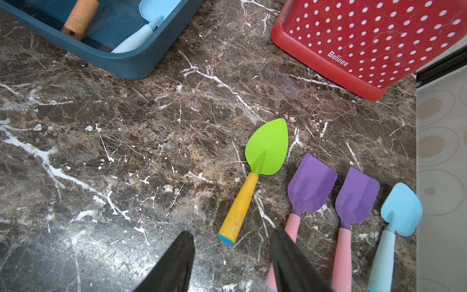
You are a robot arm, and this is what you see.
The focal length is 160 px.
> Compute the lateral displacement of the outer pale-blue shovel near column 400, row 209 from the center of the fingertips. (Unit: m) Round it.
0.31 m right, roughly.
> How far is the fingertip position from the yellow-handled green shovel near column 255, row 174? (Unit: m) Round it.
The fingertips are 0.18 m from the yellow-handled green shovel near column 255, row 174.
> how far ahead along the gripper direction is the outer pale-blue shovel near column 400, row 209
(Unit: m) Round it.
0.16 m in the pointing direction.
